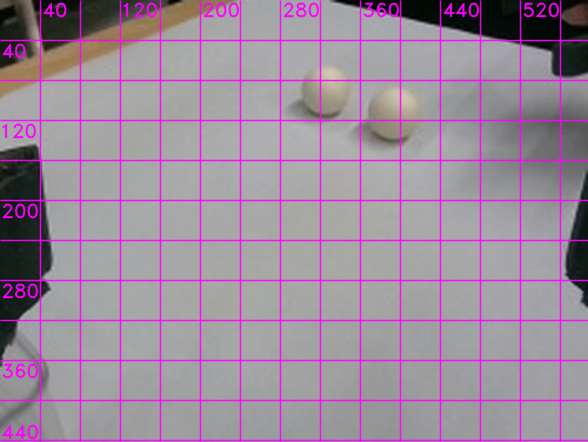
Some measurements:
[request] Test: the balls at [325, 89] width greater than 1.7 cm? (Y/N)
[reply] Y
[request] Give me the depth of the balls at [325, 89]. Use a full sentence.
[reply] The depth of the balls at [325, 89] is 42.6 cm.
